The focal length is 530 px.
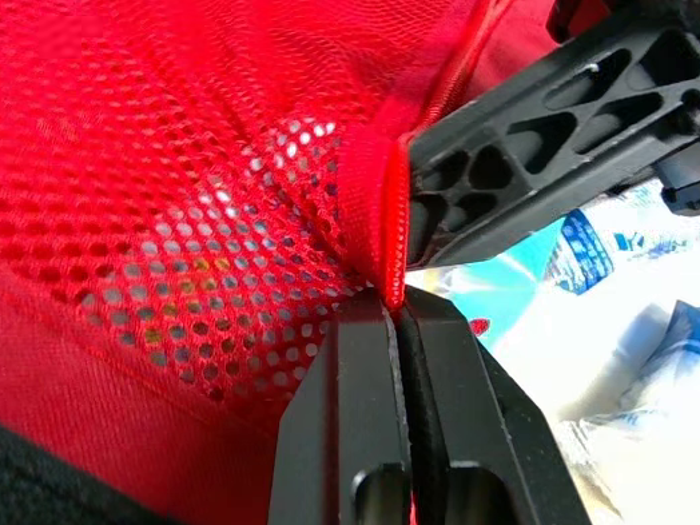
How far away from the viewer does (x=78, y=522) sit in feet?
0.250

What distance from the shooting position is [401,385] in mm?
67

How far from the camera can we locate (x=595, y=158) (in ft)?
0.326

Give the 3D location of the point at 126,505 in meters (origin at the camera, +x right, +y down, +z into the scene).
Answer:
(-0.034, 0.037, 0.079)

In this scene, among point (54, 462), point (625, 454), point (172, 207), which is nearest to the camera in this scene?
point (54, 462)

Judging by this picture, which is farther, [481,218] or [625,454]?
[625,454]

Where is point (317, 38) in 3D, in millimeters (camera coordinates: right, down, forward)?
(-9, -63, 147)

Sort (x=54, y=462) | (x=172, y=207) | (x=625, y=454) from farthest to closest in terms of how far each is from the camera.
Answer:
(x=625, y=454)
(x=172, y=207)
(x=54, y=462)

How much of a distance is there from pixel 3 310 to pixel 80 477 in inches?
1.23

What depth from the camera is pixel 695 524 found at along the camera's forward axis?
0.146 m

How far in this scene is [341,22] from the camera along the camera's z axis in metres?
0.152

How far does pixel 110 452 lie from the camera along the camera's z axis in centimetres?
8.2

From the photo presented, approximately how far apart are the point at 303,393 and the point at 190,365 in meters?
0.035

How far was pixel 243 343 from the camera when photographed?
0.098 m

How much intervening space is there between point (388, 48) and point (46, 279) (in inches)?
4.23

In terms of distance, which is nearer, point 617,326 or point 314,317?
point 314,317

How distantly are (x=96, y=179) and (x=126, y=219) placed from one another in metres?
0.012

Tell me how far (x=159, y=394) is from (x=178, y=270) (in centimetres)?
2.5

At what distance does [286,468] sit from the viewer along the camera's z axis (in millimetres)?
58

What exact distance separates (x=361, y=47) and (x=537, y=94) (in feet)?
0.230

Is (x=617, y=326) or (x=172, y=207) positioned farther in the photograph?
(x=617, y=326)

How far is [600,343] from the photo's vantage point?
0.167m

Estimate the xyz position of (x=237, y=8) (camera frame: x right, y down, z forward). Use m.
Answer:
(-0.032, -0.072, 0.149)
